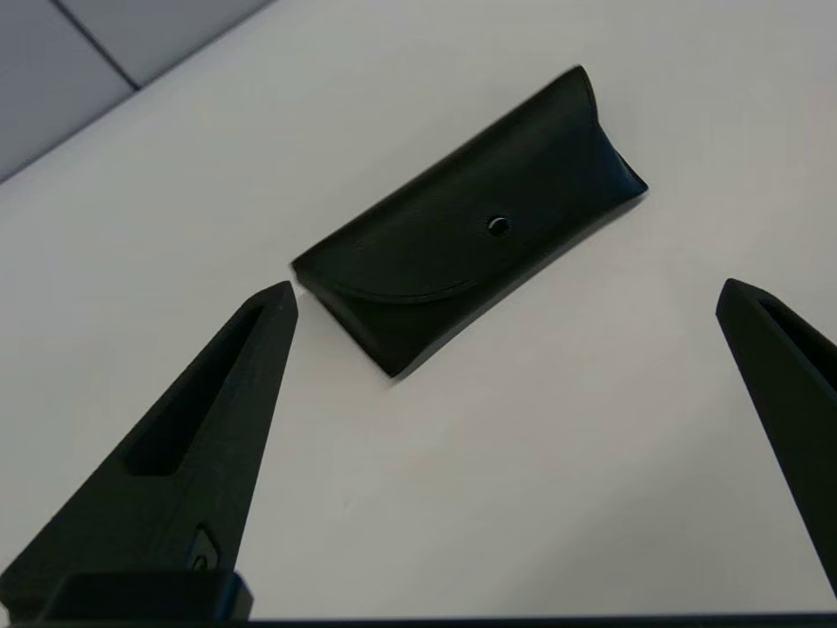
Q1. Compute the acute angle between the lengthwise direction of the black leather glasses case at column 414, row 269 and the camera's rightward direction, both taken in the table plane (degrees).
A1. 35

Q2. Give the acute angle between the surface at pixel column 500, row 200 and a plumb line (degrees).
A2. 71

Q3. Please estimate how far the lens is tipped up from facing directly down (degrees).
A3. 22

